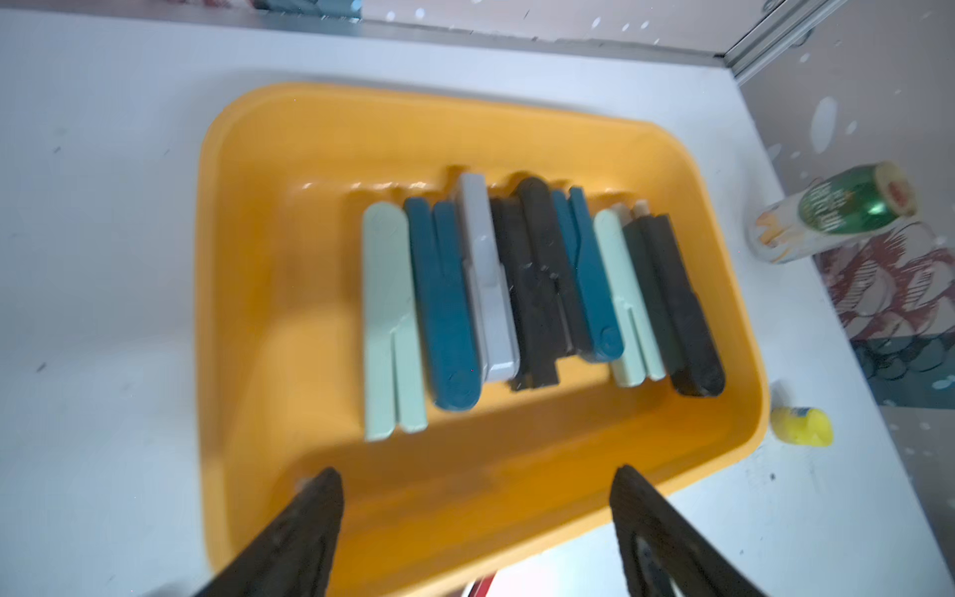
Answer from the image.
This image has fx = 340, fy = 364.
Operator: Determine if the end effector, advanced 20 centimeters along its pointing direction, would still be short of the pruning pliers located at (444, 305).
Robot: No
Operator: Find the left/right offset of the pruning pliers located at (444, 305) relative to the tips of the gripper.
Robot: 2.1 centimeters to the left
